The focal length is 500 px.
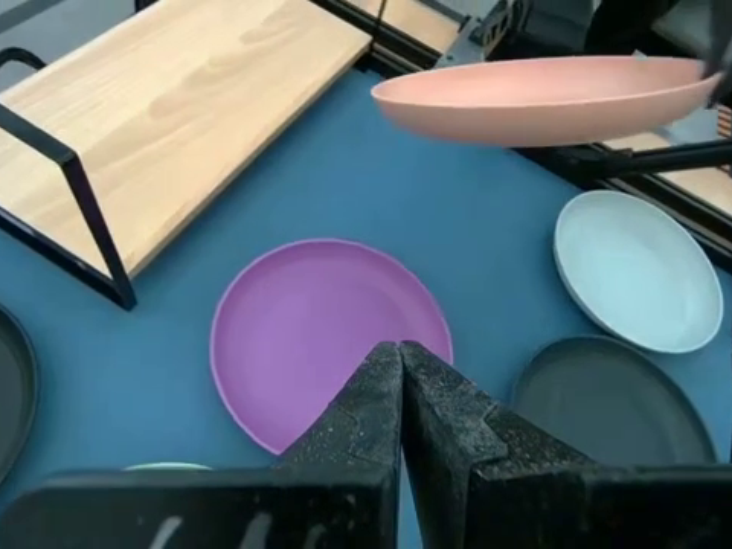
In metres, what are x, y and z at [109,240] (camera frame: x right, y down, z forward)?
(-0.165, -0.022, 0.313)

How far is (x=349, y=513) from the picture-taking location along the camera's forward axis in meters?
0.035

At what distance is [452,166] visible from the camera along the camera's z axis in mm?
557

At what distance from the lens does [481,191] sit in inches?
21.60

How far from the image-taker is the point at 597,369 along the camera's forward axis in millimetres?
456

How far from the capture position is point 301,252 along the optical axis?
43.2 centimetres

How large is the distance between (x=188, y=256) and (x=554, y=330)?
0.347 metres

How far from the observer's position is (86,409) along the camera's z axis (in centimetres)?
34.7

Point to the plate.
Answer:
(537, 99)

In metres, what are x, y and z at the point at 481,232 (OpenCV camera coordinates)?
(0.120, -0.044, 0.519)

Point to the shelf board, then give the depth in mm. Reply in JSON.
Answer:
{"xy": [157, 124], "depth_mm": 434}

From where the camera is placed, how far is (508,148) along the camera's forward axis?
59.5cm

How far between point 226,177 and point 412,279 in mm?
185

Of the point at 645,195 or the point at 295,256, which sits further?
the point at 645,195

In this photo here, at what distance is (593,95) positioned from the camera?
30.8 cm

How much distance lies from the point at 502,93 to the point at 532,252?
0.238 meters

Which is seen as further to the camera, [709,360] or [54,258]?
[709,360]

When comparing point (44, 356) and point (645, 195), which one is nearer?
point (44, 356)

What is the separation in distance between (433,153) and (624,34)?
43.5cm
